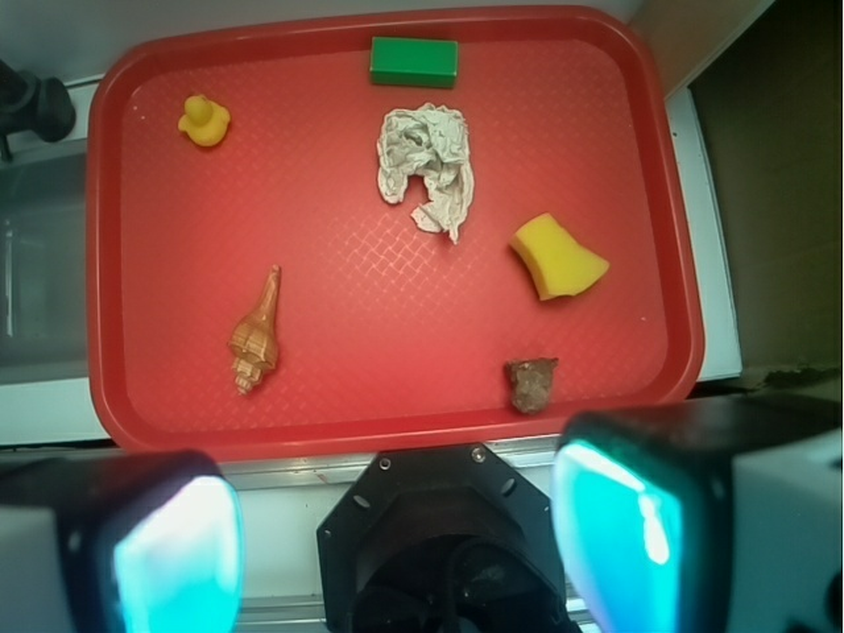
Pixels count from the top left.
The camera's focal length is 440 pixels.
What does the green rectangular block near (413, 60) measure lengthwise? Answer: 6.4 cm or so.
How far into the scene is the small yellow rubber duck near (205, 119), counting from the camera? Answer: 30.3 cm from the camera.
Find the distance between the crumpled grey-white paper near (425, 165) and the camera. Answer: 30.9 cm.
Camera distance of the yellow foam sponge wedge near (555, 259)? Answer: Its depth is about 29.6 cm.
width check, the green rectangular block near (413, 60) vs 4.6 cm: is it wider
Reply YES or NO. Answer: NO
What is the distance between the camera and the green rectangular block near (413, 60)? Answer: I'd say 31.0 cm.
